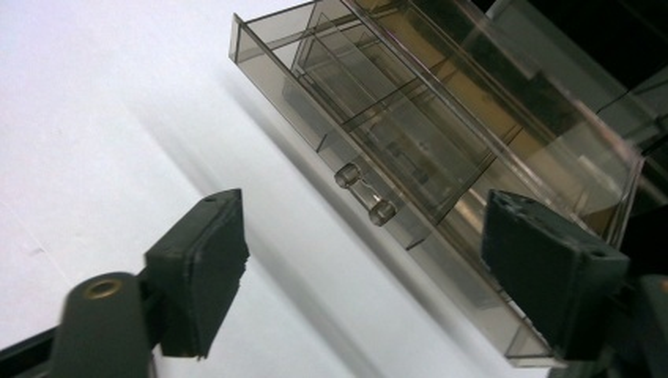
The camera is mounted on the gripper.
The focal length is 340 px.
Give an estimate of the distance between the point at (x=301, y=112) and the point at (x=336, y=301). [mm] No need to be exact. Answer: 123
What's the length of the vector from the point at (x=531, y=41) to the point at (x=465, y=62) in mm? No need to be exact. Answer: 1437
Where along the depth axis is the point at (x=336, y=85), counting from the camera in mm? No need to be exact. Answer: 245
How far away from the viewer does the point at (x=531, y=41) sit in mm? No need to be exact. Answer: 1433
